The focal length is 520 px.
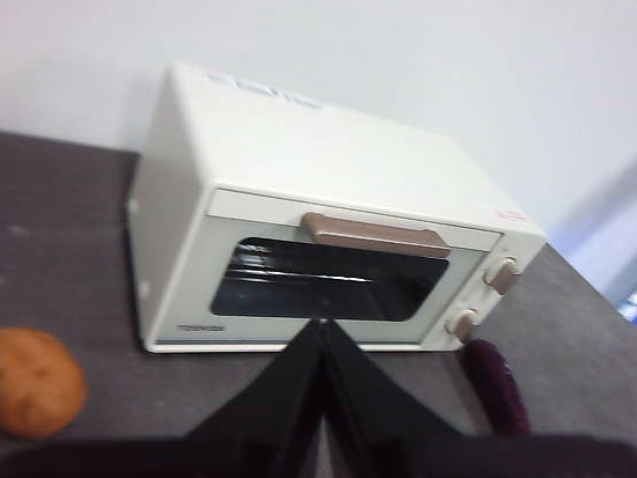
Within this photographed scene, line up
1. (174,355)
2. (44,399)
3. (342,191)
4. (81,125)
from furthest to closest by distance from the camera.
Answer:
(81,125)
(174,355)
(342,191)
(44,399)

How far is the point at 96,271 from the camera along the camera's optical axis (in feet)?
1.731

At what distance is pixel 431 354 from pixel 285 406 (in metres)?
0.576

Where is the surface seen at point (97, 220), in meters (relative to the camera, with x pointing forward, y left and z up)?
(0.589, 0.246, 0.021)

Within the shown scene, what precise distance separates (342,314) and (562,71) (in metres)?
0.722

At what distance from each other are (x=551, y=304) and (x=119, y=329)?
0.692 meters

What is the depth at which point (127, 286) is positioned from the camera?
0.529 meters

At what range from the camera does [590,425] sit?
657 millimetres

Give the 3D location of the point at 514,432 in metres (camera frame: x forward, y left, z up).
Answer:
(0.551, -0.204, -0.201)

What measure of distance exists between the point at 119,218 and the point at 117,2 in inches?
9.72

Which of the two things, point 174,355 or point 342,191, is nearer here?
point 342,191

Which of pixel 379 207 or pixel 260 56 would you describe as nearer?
pixel 379 207

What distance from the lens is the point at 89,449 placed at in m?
0.057

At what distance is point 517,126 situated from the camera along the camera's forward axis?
3.304 feet

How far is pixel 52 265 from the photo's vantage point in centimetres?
51.1

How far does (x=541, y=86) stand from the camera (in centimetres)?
95.9

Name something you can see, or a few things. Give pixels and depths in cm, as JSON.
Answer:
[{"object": "table", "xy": [23, 230], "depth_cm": 53.2}, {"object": "oven", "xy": [324, 230], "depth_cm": 38.4}, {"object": "potato", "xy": [22, 381], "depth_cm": 35.4}, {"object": "eggplant", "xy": [498, 385], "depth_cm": 58.6}]

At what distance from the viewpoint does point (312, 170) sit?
1.384ft
